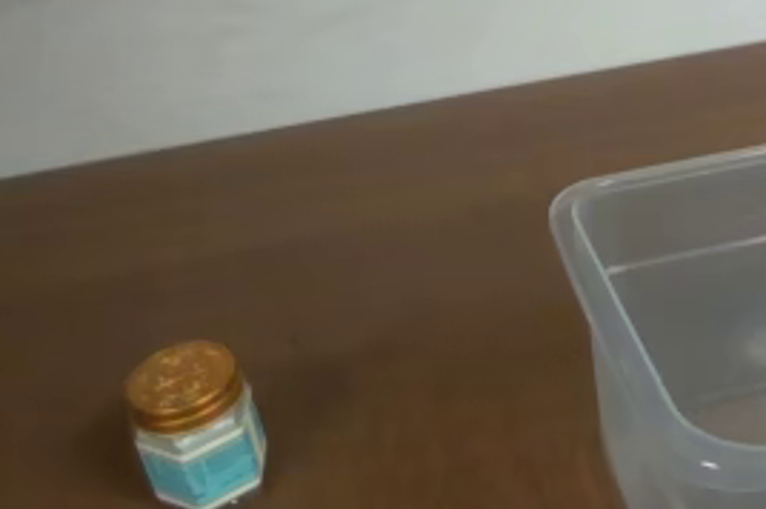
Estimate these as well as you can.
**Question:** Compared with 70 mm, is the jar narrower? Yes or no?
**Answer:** Yes.

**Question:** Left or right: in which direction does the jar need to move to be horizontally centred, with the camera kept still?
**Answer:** Right.

